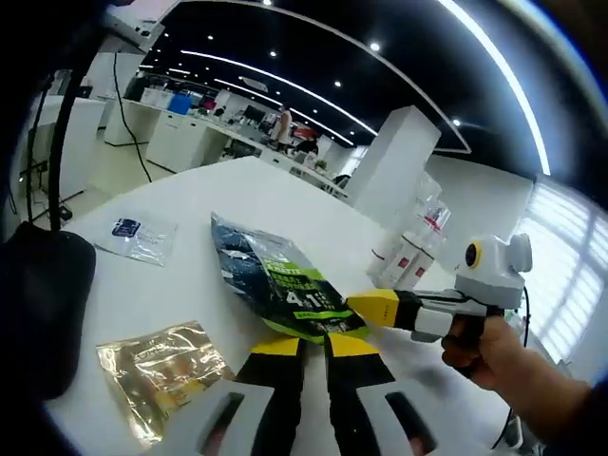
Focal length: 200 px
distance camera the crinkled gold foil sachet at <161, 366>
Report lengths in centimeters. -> About 5.5 cm from the camera.
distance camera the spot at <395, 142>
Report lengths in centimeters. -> About 237.0 cm from the camera.
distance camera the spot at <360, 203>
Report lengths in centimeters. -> About 264.1 cm from the camera.
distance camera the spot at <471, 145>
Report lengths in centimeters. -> About 214.4 cm from the camera.
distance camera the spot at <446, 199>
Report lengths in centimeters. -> About 257.4 cm from the camera.
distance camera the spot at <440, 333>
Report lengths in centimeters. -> About 12.3 cm from the camera.
